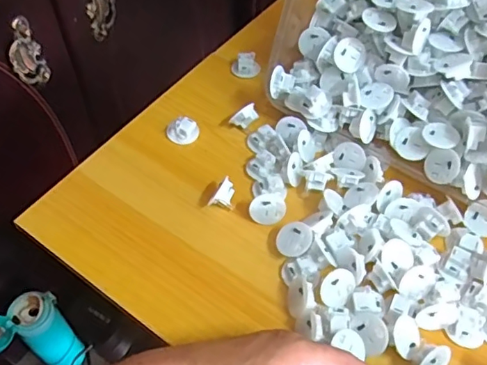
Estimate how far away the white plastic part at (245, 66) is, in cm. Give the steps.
Edge pixels: (230, 67), (260, 67)
Actual size ~ 3.4 cm
Size in pixels = 260 - 230 = 30 px
Focal length ~ 520 px
Depth = focal length * actual size / size in pixels = 520 * 3.4 / 30 = 58.9 cm
